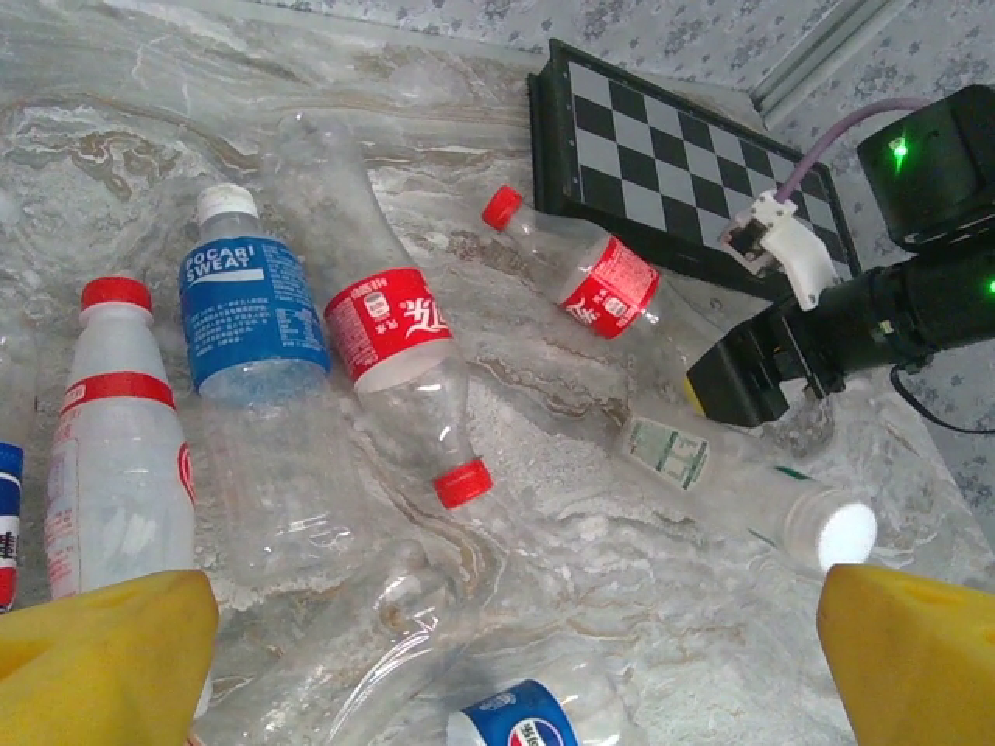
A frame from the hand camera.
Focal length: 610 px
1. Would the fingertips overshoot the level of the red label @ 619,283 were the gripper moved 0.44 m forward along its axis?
Yep
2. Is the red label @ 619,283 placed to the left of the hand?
Nope
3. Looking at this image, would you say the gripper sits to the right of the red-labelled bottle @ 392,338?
Yep
